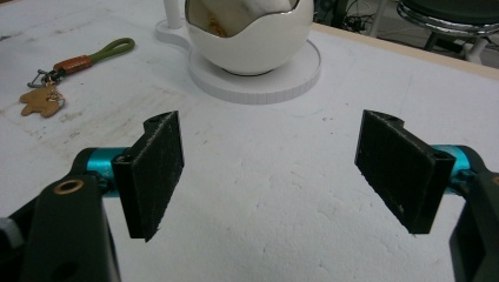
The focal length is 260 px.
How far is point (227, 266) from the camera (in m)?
0.165
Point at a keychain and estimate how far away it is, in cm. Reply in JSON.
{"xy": [44, 99], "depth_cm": 27.3}
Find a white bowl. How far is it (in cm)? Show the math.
Location: (250, 53)
Edge pixels: (191, 37), (306, 37)
Apparent size = 306 - 191 = 115 px
Real size ~ 11.6 cm
Distance from the camera = focal length * real size / apparent size = 260 * 11.6 / 115 = 26.2 cm
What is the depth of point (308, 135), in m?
0.244
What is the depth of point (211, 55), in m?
0.260
